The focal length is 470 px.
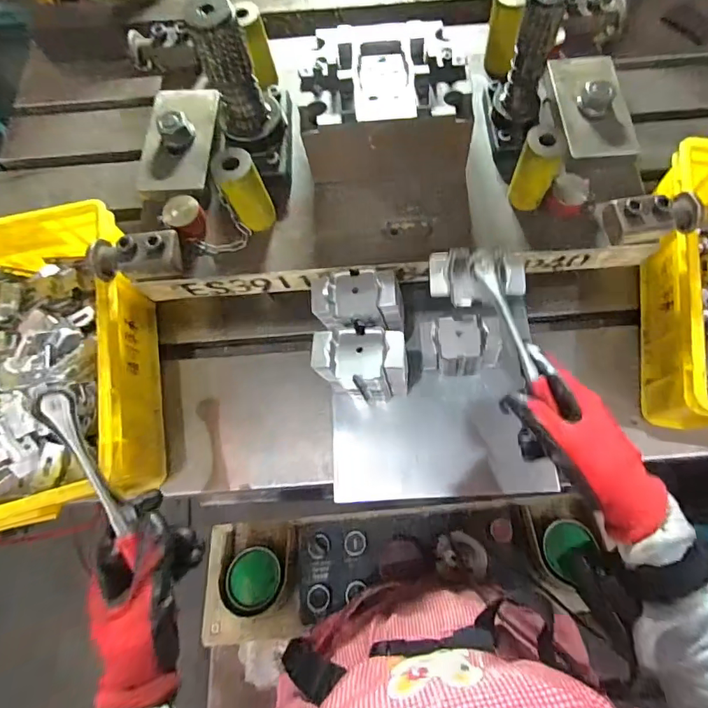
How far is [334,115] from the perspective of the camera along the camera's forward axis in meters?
0.46

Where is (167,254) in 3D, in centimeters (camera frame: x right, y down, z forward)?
(-19.7, -10.8, 50.8)

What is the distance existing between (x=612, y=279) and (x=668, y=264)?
2.61 inches

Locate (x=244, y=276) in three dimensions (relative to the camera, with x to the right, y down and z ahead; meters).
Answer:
(-0.123, -0.091, 0.537)

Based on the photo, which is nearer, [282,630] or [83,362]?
[83,362]

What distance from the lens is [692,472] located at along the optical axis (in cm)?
137.1

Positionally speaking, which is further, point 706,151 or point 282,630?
point 282,630

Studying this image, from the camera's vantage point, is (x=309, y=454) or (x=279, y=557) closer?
(x=309, y=454)

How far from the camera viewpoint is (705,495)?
1362mm

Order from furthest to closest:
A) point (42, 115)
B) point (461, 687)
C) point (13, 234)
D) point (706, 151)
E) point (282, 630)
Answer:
1. point (42, 115)
2. point (282, 630)
3. point (13, 234)
4. point (706, 151)
5. point (461, 687)

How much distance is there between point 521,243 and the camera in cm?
49.5

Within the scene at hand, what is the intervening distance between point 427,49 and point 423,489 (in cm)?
50.4

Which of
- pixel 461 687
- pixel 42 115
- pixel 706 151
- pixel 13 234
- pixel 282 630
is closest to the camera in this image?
pixel 461 687

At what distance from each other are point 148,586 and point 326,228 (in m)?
0.37

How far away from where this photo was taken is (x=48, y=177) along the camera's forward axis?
2.370ft

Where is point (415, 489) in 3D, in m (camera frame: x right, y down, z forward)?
(0.077, 0.162, 0.584)

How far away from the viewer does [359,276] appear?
1.655ft

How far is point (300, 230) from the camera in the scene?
1.721ft

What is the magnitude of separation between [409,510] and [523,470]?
203 mm

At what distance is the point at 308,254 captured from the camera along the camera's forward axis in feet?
1.69

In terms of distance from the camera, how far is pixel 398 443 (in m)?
0.59

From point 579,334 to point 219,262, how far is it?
465 millimetres

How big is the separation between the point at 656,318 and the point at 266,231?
0.50 m
